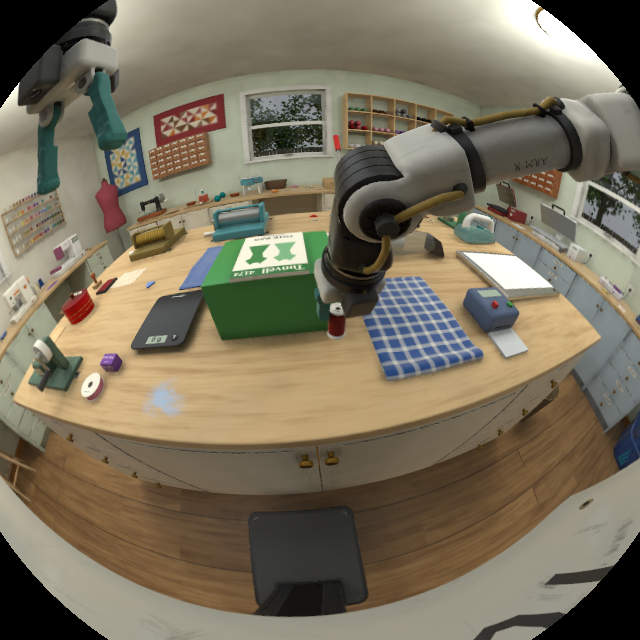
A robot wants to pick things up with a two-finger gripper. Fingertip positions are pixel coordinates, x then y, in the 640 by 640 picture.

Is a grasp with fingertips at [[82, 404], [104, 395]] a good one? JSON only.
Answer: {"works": false, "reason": "slips"}

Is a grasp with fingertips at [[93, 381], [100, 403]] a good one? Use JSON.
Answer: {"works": false, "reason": "finger_hits_object"}

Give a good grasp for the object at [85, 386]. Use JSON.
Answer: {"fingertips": [[84, 402], [104, 374]]}

